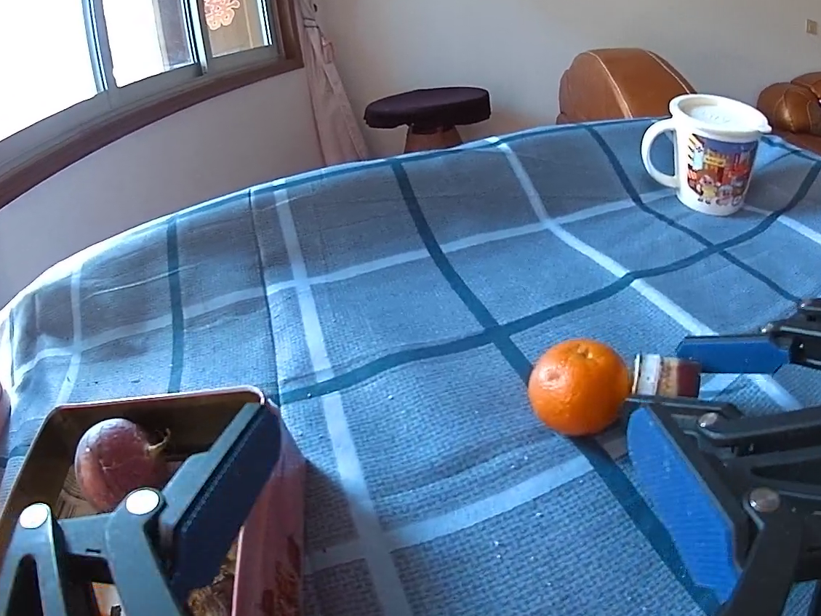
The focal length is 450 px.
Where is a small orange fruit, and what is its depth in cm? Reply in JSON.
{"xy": [579, 384], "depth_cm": 18.4}
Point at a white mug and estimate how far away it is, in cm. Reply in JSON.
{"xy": [717, 132], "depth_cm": 31.4}
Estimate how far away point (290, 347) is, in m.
0.265
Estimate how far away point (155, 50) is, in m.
1.178
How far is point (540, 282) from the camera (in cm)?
30.2
